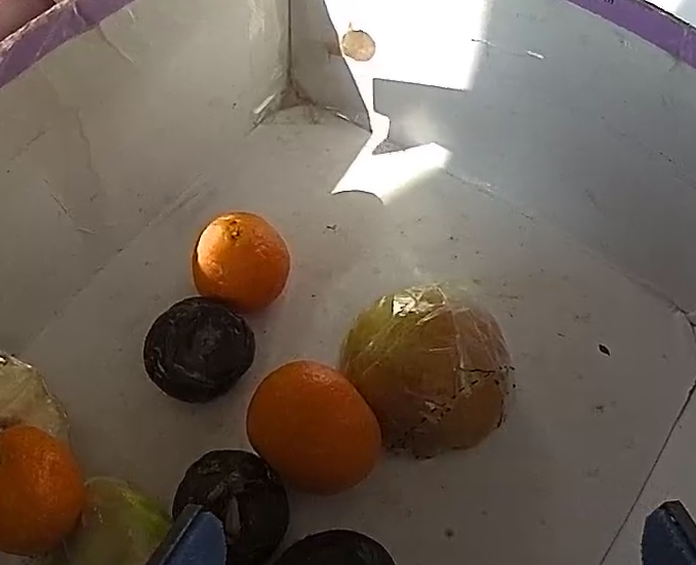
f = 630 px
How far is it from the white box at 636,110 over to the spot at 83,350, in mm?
Roughly 240 mm
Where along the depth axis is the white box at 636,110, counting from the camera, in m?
Roughly 0.213 m
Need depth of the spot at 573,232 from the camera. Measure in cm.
Roughly 27.0 cm
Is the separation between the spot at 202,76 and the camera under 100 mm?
No
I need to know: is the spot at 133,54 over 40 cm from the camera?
No
